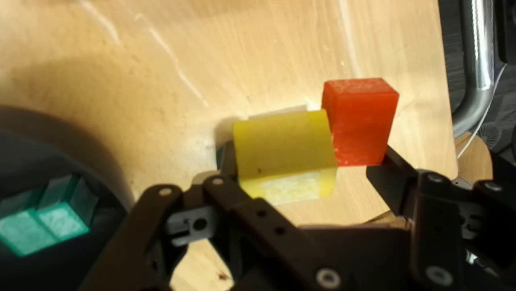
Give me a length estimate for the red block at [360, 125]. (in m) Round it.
~0.04 meters
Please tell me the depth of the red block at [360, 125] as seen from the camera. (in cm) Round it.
~14 centimeters
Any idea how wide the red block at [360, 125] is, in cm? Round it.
~3 centimeters
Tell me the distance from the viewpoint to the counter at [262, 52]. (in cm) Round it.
~22 centimeters
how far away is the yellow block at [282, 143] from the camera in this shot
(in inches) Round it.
~5 inches
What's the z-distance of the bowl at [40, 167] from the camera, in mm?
~235 millimeters
